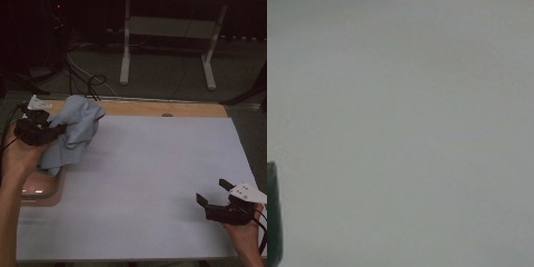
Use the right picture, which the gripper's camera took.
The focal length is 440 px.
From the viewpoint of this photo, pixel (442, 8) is 40.0 centimeters away.
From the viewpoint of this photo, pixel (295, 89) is 30.9 centimeters away.
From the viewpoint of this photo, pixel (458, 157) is 24.1 centimeters away.
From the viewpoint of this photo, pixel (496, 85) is 29.6 centimeters away.
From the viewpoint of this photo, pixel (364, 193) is 22.6 centimeters away.
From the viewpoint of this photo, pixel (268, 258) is 8.3 centimeters away.
